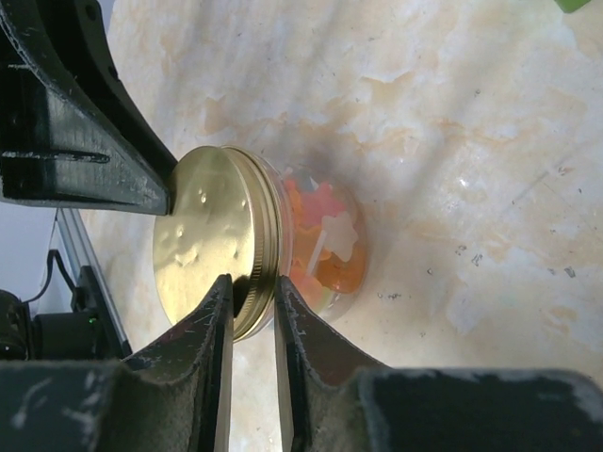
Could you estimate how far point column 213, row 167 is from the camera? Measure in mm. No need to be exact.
It's roughly 159 mm from the lens.
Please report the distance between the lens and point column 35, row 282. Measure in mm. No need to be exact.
Roughly 692 mm.
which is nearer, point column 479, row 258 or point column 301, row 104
Pretty sure it's point column 479, row 258.
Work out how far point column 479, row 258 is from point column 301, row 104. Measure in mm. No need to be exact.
Straight line: 126 mm.
